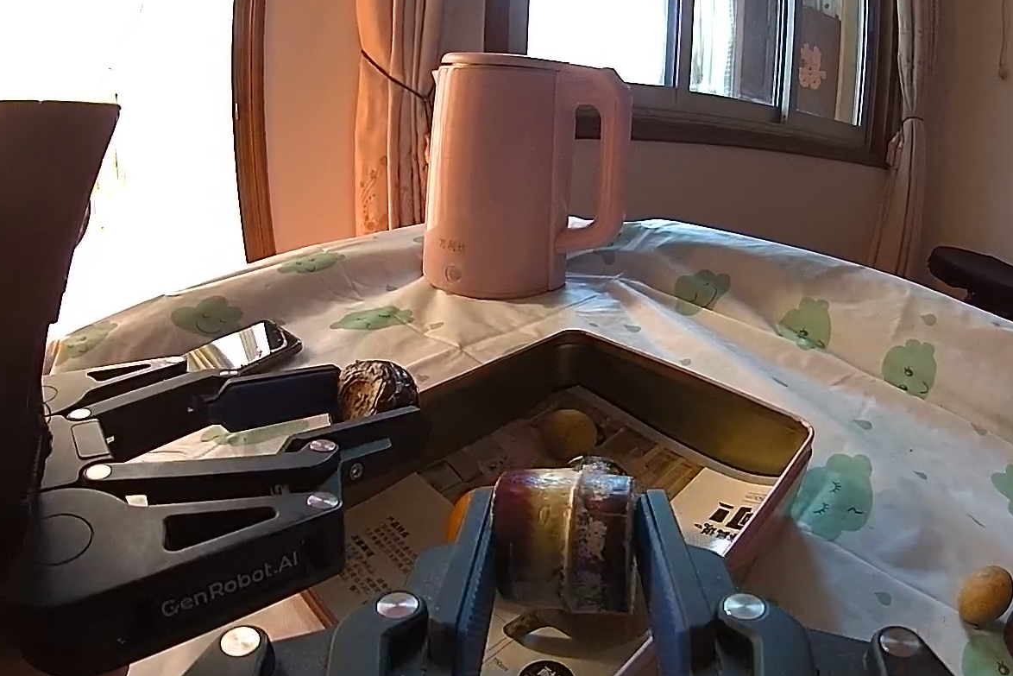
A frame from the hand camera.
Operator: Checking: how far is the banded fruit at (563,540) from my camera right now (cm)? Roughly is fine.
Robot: About 10 cm
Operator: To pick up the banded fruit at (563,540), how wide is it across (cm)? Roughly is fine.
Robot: About 3 cm
